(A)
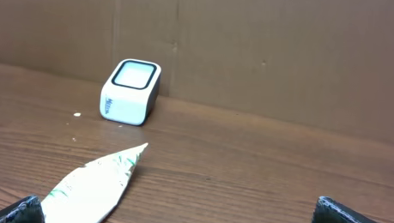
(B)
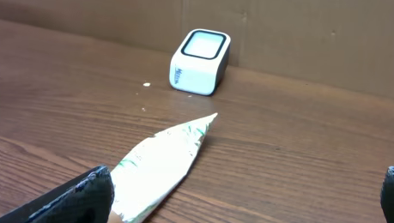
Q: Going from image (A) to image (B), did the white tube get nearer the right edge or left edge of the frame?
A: right edge
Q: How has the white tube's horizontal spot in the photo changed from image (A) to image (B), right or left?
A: right
